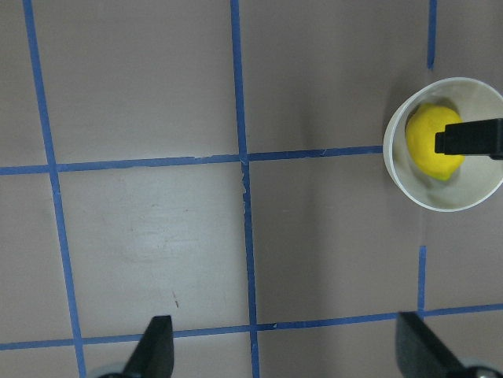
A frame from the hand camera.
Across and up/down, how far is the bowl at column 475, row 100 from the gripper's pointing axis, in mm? Right 243mm, up 131mm
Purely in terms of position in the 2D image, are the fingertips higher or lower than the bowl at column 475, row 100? Lower
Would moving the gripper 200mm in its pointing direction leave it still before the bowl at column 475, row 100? Yes
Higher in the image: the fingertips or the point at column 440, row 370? The fingertips
